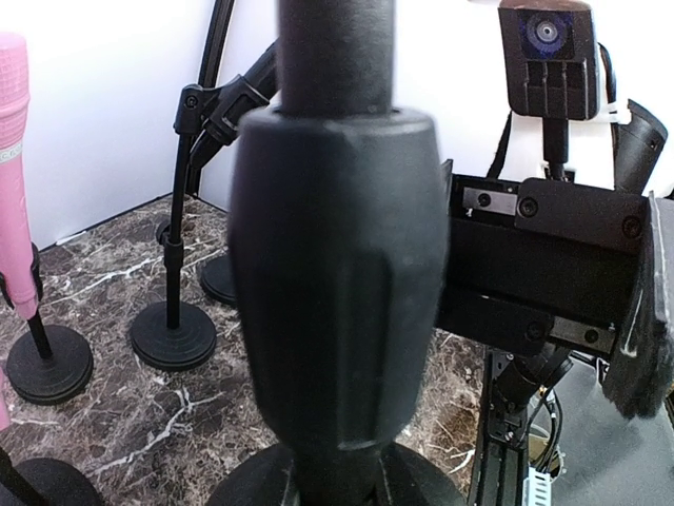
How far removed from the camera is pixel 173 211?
1.081 ft

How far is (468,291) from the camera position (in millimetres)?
139

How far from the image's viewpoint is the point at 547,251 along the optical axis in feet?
0.391

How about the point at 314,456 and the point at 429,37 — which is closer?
the point at 314,456

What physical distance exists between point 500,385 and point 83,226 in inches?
29.98

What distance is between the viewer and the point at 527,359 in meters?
0.420

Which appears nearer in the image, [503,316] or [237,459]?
[503,316]

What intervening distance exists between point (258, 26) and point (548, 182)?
0.708 m

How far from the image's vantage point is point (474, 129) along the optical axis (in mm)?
556

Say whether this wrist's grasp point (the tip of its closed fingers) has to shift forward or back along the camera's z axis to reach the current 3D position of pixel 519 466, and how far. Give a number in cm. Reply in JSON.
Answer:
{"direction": "back", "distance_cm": 2.9}

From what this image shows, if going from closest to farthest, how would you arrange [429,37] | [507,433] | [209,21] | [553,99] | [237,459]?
[553,99] < [237,459] < [507,433] < [429,37] < [209,21]

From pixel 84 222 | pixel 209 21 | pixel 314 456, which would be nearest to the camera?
pixel 314 456

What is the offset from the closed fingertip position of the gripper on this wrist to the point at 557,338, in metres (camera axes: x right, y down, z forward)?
(0.088, -0.021, 0.028)

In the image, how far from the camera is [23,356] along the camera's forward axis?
29.7 centimetres

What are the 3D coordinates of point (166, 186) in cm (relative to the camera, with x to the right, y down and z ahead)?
(-36.5, -15.5, 75.4)

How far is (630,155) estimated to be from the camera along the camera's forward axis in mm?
142

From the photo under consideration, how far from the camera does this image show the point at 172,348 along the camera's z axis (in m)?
0.392

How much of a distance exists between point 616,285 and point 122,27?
686mm

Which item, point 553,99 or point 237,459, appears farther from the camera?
point 237,459

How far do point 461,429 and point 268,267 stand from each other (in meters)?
0.475

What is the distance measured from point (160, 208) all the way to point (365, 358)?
726 millimetres

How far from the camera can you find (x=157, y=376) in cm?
37.0

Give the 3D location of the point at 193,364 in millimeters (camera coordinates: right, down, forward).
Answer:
(-159, 129, 393)

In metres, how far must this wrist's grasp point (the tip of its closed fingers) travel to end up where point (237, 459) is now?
0.289

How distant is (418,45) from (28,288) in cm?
63.2

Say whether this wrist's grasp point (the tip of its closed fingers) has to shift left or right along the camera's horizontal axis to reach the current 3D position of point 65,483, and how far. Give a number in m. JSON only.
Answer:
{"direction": "left", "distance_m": 0.237}

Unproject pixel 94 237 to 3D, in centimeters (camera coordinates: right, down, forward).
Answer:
(-40.7, -2.9, 53.8)
